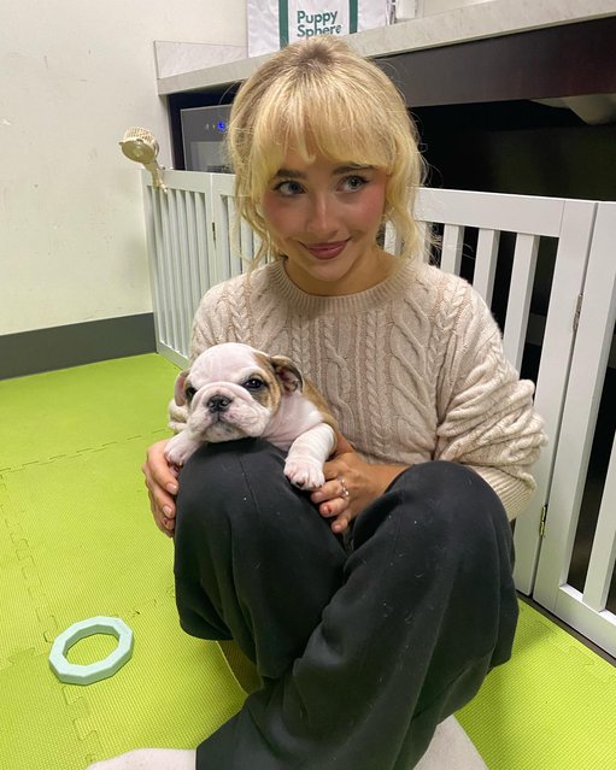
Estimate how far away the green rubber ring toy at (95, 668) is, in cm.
97.7
